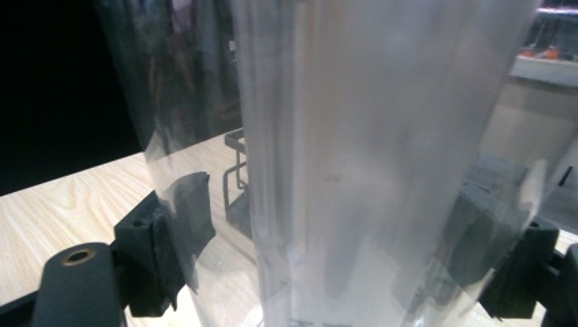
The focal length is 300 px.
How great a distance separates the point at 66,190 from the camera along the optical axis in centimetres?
36.4

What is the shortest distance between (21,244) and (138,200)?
0.110 m

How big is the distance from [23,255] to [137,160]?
191mm

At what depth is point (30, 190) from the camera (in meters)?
0.360

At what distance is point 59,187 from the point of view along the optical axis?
369 millimetres

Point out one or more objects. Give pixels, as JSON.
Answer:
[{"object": "see-through wall", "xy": [382, 164]}]

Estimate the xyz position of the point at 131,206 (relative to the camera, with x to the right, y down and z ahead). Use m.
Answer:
(-0.184, 0.051, 0.345)

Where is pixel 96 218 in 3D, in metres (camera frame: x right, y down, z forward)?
(-0.211, 0.061, 0.323)

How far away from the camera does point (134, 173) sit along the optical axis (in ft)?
1.330

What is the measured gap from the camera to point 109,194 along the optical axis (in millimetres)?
364

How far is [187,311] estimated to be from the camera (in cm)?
23.4

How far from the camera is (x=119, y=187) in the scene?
14.81 inches

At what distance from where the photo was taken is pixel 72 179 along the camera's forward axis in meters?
0.386
